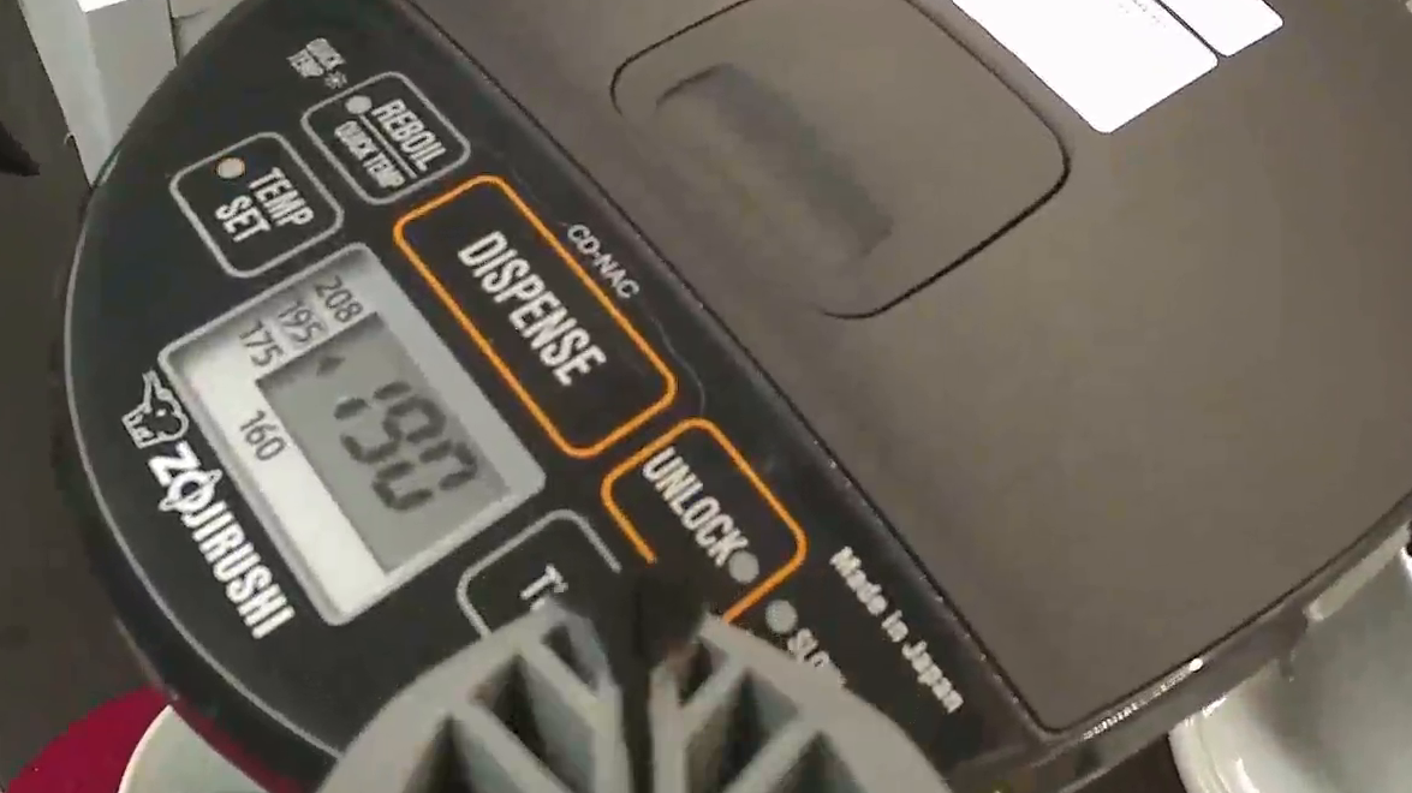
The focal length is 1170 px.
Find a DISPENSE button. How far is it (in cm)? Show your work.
Location: (535, 314)
Edges: (482, 355), (589, 272)
Apparent span = √((589 - 482)² + (355 - 272)²) = 135 px
Actual span ≈ 1.9 cm
Depth = focal length × actual span / apparent span = 1170 × 1.9 / 135 = 16.5 cm
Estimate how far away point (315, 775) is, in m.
0.13
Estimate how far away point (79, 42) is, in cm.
35.5
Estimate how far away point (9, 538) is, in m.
0.45
